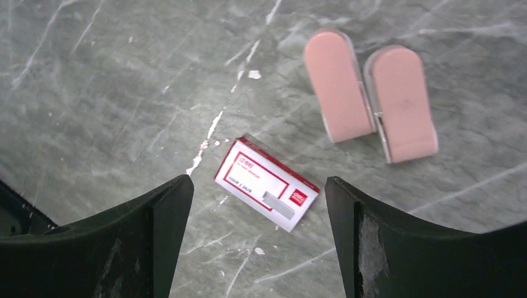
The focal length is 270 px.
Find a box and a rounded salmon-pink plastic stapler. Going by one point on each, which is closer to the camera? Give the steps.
Box: pixel (266, 184), depth ≈ 19.5 cm
Rounded salmon-pink plastic stapler: pixel (394, 71), depth ≈ 12.8 cm
Comparison: 12.8 < 19.5
Answer: rounded salmon-pink plastic stapler
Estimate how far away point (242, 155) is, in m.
0.194
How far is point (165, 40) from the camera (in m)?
0.201
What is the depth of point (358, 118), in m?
0.144
